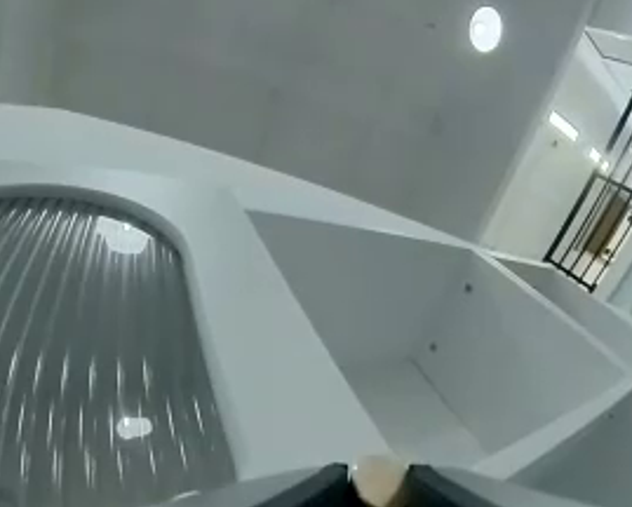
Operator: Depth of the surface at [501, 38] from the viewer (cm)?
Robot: ~447.3 cm.
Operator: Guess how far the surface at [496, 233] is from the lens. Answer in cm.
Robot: ~566.4 cm.
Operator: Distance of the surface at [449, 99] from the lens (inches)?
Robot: ~194.9 in.
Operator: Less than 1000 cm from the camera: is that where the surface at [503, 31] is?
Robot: Yes.
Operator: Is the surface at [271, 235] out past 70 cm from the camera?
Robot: No.
